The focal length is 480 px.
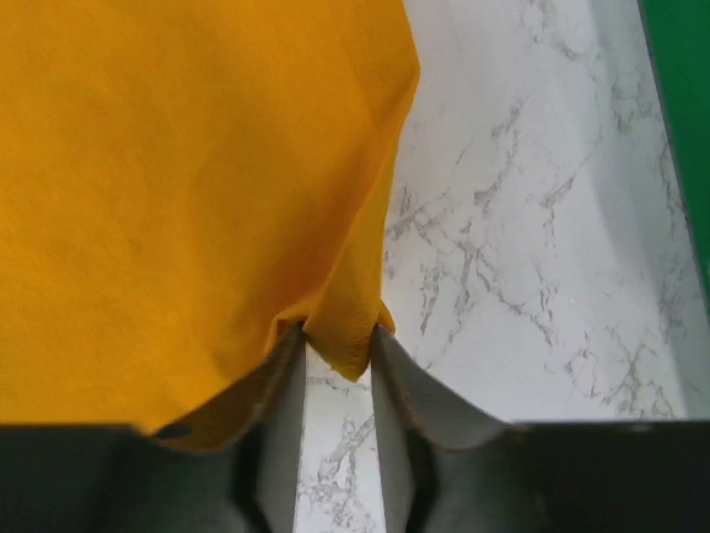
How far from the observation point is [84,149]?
15.1cm

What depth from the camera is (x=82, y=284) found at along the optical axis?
0.509ft

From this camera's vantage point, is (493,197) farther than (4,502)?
Yes

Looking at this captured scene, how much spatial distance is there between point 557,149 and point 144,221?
149mm

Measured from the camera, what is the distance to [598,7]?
0.580ft

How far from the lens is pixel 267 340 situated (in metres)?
0.166

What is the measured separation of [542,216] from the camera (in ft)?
0.599

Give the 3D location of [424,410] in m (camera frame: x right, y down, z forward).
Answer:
(0.012, 0.025, 0.084)

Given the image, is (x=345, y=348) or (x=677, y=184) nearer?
(x=345, y=348)

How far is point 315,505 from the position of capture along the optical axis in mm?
181

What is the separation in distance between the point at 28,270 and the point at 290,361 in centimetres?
10.1

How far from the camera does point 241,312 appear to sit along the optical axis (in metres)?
0.165

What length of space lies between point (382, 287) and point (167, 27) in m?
0.111

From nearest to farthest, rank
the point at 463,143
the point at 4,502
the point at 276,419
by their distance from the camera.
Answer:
the point at 4,502 < the point at 276,419 < the point at 463,143

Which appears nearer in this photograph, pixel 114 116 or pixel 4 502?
pixel 4 502

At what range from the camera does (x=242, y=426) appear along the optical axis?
76 millimetres

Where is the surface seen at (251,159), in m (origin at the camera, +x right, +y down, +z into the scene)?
(-0.034, -0.035, 0.158)

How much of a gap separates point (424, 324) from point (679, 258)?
0.109 meters

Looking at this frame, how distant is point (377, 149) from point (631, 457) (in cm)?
14.4

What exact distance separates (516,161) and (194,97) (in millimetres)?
115

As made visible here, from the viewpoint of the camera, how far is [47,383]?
15.7 centimetres

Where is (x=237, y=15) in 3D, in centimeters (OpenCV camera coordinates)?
(-3.7, -7.9, 15.1)

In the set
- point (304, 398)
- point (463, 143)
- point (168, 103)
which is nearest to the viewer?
point (304, 398)
